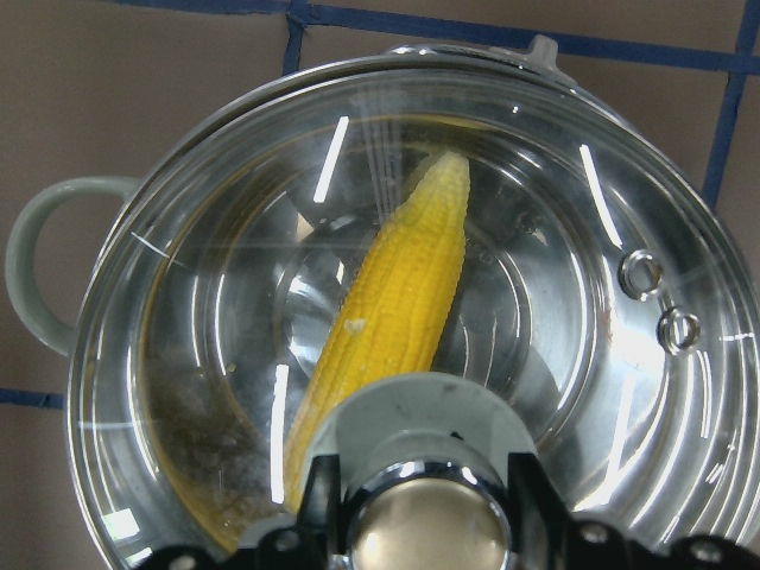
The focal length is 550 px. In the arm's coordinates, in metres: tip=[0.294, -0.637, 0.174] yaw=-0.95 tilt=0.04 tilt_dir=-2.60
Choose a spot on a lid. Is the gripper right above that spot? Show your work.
Lid: at (606, 309)
Going straight down, the gripper lands at: (423, 483)
Offset right in the picture: about 0.090 m
Offset up in the picture: about 0.031 m
Picture right, in the arm's axes = (cos(yaw), sin(yaw)) = (cos(-0.95), sin(-0.95)) = (0.582, -0.813)
Picture up, in the arm's axes = (-sin(yaw), cos(yaw)) = (0.813, 0.582)
Move = offset right * picture right + offset up * picture up = 0.090 * (0.582, -0.813) + 0.031 * (0.813, 0.582) = (0.078, -0.055) m
Goal = tip + move = (0.294, -0.637) + (0.078, -0.055) = (0.372, -0.692) m
Length of the move = sqrt(0.078^2 + (-0.055)^2) = 0.095 m
Lined up (within 0.02 m)? 0.095 >= 0.02, so no
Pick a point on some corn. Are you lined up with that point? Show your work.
Corn: at (386, 331)
Going straight down, the gripper lands at: (423, 483)
Offset right in the picture: about -0.010 m
Offset up in the picture: about 0.026 m
Picture right, in the arm's axes = (cos(yaw), sin(yaw)) = (cos(-0.95), sin(-0.95)) = (0.582, -0.813)
Picture up, in the arm's axes = (-sin(yaw), cos(yaw)) = (0.813, 0.582)
Move = offset right * picture right + offset up * picture up = -0.010 * (0.582, -0.813) + 0.026 * (0.813, 0.582) = (0.015, 0.023) m
Goal = tip + move = (0.294, -0.637) + (0.015, 0.023) = (0.309, -0.614) m
Length of the move = sqrt(0.015^2 + 0.023^2) = 0.027 m
Lined up (within 0.02 m)? 0.027 >= 0.02, so no
